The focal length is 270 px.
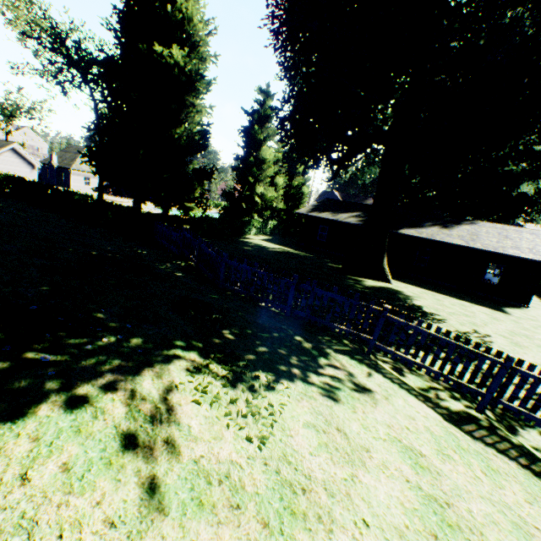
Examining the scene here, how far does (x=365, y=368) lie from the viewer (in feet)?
19.7

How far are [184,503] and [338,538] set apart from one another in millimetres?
1453

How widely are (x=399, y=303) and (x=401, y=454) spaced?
12400 mm

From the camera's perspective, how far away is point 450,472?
394 centimetres

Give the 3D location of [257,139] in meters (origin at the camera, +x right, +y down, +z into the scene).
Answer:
(-1.45, -14.49, 30.02)

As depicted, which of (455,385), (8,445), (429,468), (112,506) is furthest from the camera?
(455,385)

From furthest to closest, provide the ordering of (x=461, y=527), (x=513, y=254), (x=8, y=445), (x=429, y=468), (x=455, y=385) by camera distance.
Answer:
(x=513, y=254)
(x=455, y=385)
(x=429, y=468)
(x=461, y=527)
(x=8, y=445)

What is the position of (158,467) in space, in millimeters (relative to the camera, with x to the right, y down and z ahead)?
(-1078, 1892, 2604)

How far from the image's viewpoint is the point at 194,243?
11336 mm

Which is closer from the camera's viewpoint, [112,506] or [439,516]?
[112,506]

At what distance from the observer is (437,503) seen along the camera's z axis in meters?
3.29

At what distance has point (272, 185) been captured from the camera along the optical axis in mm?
37438

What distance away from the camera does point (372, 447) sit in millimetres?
3852

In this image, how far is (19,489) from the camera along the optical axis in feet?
6.84

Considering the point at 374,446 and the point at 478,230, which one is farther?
the point at 478,230

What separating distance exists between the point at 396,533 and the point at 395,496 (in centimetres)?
53

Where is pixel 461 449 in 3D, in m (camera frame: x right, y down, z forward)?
(3.27, 3.06, 4.62)

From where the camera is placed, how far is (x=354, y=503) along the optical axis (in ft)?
9.39

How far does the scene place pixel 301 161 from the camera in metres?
26.5

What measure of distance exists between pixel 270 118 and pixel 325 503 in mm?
33896

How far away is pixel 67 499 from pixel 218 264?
7.26 m

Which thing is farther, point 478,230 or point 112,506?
point 478,230

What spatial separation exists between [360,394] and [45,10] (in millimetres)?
35700
